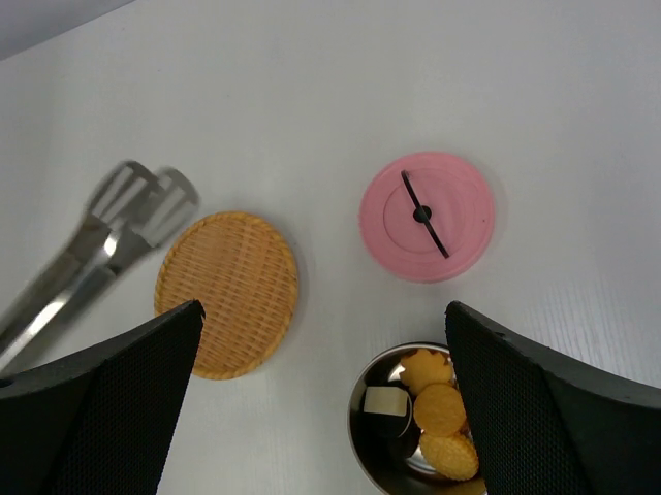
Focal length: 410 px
<question>If a waterline drawn on the image rose steadily from its bottom edge, which of the round orange biscuit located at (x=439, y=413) or the pink lid would it reach last?</question>
<answer>the pink lid</answer>
<question>If objects were handed over in order from the top of the image to the bottom, which of the round orange biscuit or the pink lid would be handed over last?</question>
<answer>the round orange biscuit</answer>
<question>For someone facing the lens head-on, which arm, right or left, could reach the round orange biscuit without crossing their body?</question>
<answer>left</answer>
<question>If this image were spun half a turn, would the gripper appear right of the round orange biscuit?</question>
<answer>yes</answer>
<question>Which way should the gripper drift, right or left, to bump into the pink lid?</question>
<answer>right</answer>
